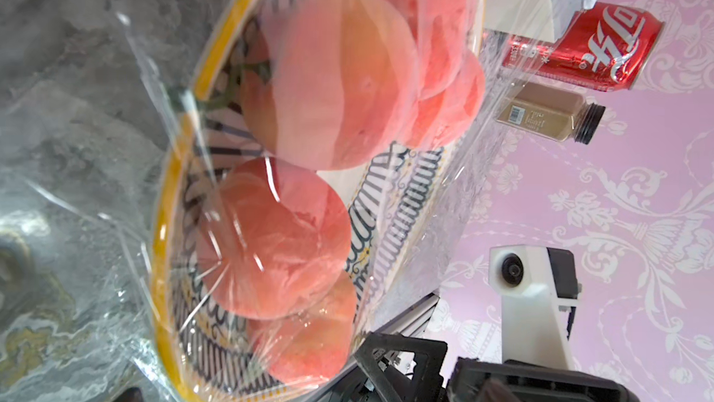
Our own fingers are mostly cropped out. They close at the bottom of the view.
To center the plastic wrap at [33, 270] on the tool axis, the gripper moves 3 in left and 1 in up.
